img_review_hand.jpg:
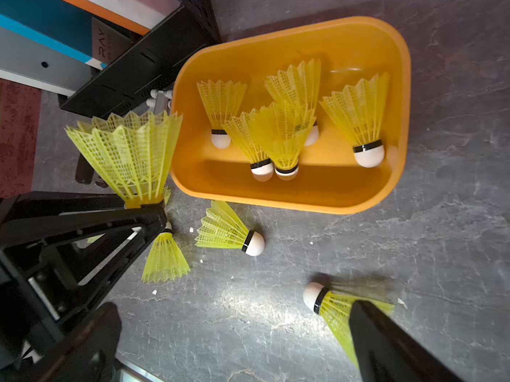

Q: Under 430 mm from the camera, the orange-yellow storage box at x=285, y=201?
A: yes
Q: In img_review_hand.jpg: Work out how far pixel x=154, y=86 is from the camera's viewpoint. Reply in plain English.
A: The range from the camera to pixel x=154, y=86 is 367 mm.
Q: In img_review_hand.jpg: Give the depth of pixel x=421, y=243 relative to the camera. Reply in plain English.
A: Looking through the camera, pixel x=421, y=243 is about 254 mm away.
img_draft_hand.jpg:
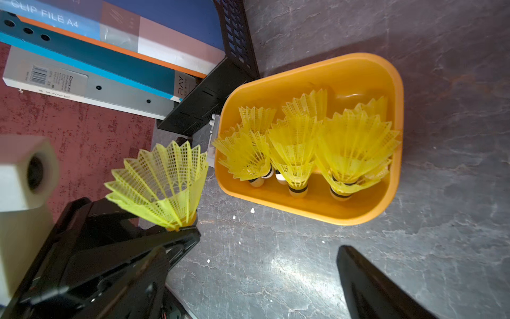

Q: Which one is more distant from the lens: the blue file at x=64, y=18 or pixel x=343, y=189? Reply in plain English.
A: Of the blue file at x=64, y=18 and pixel x=343, y=189, the more remote from the camera is the blue file at x=64, y=18.
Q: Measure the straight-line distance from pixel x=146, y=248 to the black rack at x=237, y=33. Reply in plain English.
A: Straight-line distance, pixel x=146, y=248 to the black rack at x=237, y=33: 364 mm.
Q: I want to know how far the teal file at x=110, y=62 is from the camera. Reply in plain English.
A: In this image, the depth of the teal file at x=110, y=62 is roughly 292 mm.
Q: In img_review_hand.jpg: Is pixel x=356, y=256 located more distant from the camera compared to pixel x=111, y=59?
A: no
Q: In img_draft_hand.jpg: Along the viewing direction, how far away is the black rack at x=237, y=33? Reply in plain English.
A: Seen from the camera, the black rack at x=237, y=33 lies at a depth of 349 mm.
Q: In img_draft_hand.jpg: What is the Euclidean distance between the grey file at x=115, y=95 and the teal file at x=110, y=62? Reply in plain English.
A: The grey file at x=115, y=95 and the teal file at x=110, y=62 sit about 91 mm from each other.
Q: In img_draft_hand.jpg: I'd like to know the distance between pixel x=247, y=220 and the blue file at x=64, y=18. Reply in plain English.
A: The blue file at x=64, y=18 lies at a distance from pixel x=247, y=220 of about 363 mm.
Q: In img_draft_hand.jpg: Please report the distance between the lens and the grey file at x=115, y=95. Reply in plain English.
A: The grey file at x=115, y=95 has a depth from the camera of 366 mm.
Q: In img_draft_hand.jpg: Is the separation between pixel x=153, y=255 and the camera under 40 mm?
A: no
